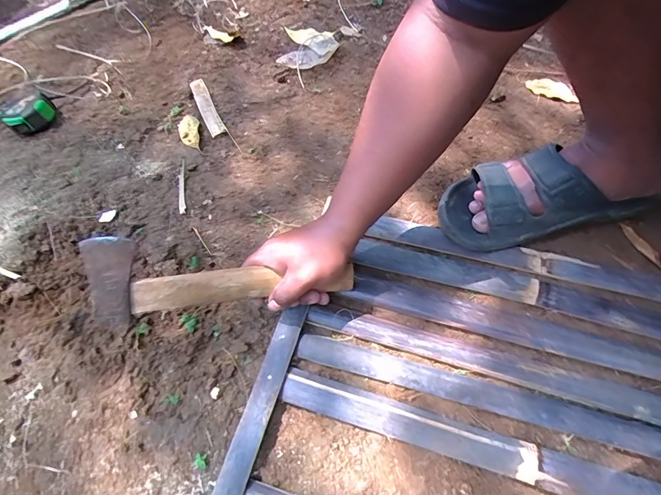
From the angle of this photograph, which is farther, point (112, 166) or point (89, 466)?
point (112, 166)

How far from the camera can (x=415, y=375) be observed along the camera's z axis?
42.6 centimetres

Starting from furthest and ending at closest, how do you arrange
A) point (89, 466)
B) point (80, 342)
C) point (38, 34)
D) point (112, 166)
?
1. point (38, 34)
2. point (112, 166)
3. point (80, 342)
4. point (89, 466)

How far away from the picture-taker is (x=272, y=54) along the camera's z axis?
0.737 meters

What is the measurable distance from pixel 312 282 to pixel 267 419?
149 millimetres

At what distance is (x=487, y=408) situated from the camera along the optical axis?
0.407m

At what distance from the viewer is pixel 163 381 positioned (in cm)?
45.2

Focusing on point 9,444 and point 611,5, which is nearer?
point 611,5

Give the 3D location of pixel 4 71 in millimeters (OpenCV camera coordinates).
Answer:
(-626, -338, 747)

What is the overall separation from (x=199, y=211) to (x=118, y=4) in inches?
22.14

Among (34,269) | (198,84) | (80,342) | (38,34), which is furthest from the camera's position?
(38,34)

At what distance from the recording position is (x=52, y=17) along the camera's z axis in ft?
2.704

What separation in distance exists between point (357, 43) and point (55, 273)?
25.09 inches

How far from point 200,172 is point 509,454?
1.765ft

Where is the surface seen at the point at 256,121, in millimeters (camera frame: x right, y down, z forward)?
(-123, -209, 645)

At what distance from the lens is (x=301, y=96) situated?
0.672 m

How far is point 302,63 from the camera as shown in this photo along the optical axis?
0.715m

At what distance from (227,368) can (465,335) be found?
27.9 cm

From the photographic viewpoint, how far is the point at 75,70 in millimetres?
734

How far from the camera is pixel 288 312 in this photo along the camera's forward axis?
0.453 meters

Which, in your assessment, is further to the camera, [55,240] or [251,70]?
[251,70]

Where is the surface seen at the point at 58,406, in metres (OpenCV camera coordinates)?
(-0.308, 0.181, 0.442)

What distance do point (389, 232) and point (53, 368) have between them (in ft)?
1.442
